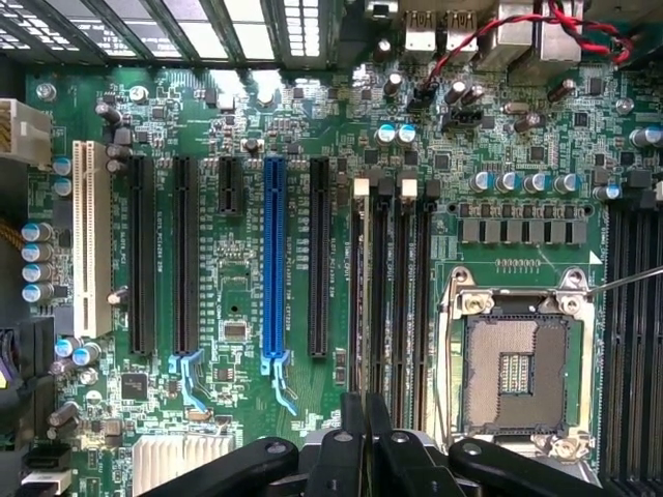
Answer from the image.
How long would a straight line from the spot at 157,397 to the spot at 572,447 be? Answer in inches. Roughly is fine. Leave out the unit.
8
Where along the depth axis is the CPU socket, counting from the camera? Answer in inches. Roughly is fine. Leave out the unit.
8
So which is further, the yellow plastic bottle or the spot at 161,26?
not in view
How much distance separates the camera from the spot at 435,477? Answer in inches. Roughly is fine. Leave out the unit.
3
